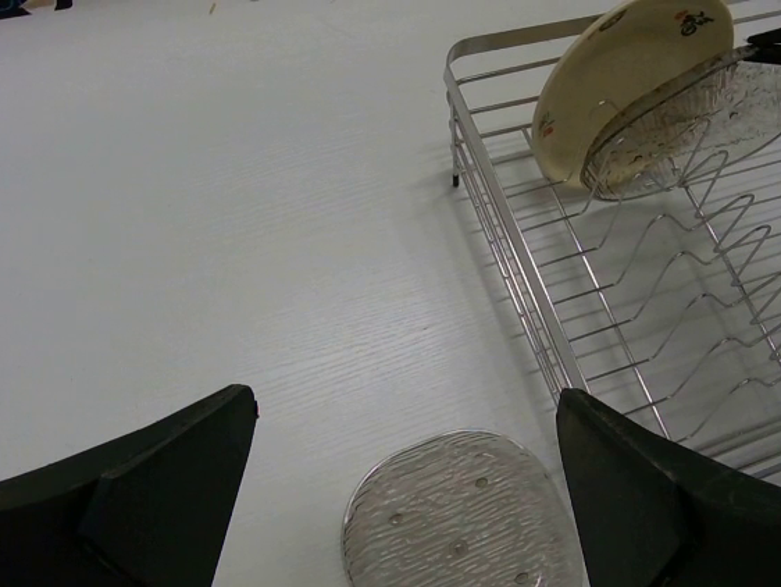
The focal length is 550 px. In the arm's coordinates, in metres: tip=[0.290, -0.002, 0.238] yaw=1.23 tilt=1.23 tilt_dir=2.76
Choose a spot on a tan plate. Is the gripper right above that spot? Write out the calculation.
Tan plate: pixel (644, 42)
Where the gripper would land: (377, 480)
Offset right in the picture ≈ 0.166 m
Offset up in the picture ≈ 0.275 m
Picture right, in the arm's axes = (cos(yaw), sin(yaw)) = (cos(1.23), sin(1.23)) = (0.334, 0.942)
Picture up, in the arm's axes = (-sin(yaw), cos(yaw)) = (-0.942, 0.334)
Move = offset right × picture right + offset up × picture up = 0.166 × (0.334, 0.942) + 0.275 × (-0.942, 0.334) = (-0.204, 0.248) m
Target = tip + move = (0.290, -0.002) + (-0.204, 0.248) = (0.086, 0.246) m
Distance to move = √((-0.204)² + 0.248²) = 0.321 m
Lined up (within 0.02 m)? 0.321 ≥ 0.02, so no
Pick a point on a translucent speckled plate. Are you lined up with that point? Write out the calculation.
Translucent speckled plate: pixel (462, 548)
Where the gripper would land: (377, 480)
Offset right in the picture ≈ 0.056 m
Offset up in the picture ≈ -0.043 m
Picture right, in the arm's axes = (cos(yaw), sin(yaw)) = (cos(1.23), sin(1.23)) = (0.334, 0.942)
Picture up, in the arm's axes = (-sin(yaw), cos(yaw)) = (-0.942, 0.334)
Move = offset right × picture right + offset up × picture up = 0.056 × (0.334, 0.942) + (-0.043) × (-0.942, 0.334) = (0.059, 0.038) m
Target = tip + move = (0.290, -0.002) + (0.059, 0.038) = (0.349, 0.036) m
Distance to move = √(0.059² + 0.038²) = 0.070 m
Lined up (within 0.02 m)? 0.070 ≥ 0.02, so no
